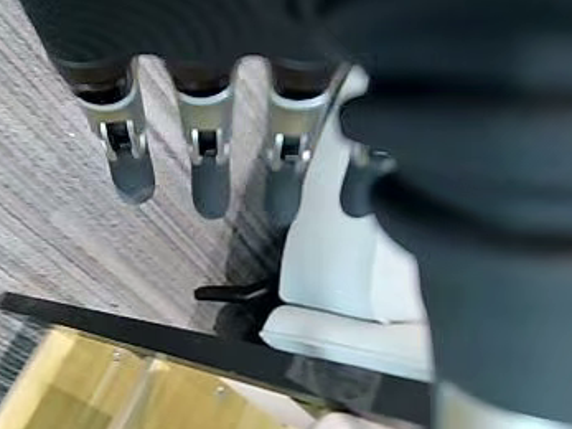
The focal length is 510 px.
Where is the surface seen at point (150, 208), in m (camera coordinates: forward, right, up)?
(0.734, -0.193, 0.006)

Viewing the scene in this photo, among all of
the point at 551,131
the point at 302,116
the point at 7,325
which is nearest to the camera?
the point at 551,131

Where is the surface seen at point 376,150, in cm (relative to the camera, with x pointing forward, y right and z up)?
(6.5, 1.1, 0.7)

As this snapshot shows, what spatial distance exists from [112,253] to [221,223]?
0.20 m

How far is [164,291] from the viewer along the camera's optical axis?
747mm

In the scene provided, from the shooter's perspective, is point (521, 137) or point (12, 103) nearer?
point (521, 137)

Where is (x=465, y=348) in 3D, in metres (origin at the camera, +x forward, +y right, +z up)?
(0.059, 0.021, -0.016)

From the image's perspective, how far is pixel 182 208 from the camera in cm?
77.3

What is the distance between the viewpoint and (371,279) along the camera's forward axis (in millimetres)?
618

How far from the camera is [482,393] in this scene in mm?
59

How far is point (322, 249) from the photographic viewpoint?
684mm

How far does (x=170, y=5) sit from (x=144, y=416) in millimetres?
377

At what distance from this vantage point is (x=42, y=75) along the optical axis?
62.9 centimetres

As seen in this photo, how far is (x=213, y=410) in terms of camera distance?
436 millimetres

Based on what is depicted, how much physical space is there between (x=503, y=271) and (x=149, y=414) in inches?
15.60

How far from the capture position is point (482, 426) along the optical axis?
0.06m

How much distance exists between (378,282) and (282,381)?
35.2 cm

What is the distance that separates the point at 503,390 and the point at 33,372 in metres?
0.56

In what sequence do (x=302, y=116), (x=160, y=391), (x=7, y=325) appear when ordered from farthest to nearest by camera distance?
1. (x=7, y=325)
2. (x=160, y=391)
3. (x=302, y=116)

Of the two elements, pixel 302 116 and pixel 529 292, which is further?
pixel 302 116

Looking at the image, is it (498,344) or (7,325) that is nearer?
(498,344)

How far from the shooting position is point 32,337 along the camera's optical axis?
601 millimetres
